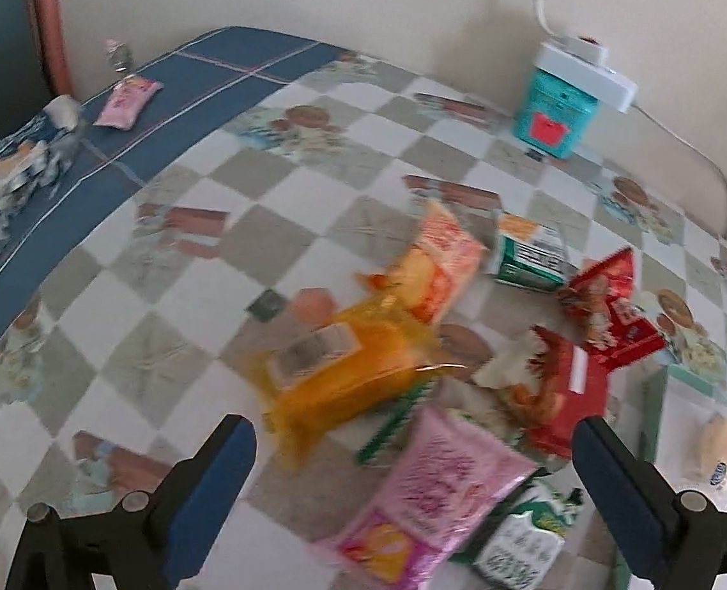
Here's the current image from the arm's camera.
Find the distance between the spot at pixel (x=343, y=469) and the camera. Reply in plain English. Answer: Approximately 8.3 in.
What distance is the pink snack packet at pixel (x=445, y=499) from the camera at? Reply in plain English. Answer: I'd estimate 6.2 in.
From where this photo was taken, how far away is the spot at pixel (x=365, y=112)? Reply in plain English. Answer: Maybe 16.2 in.
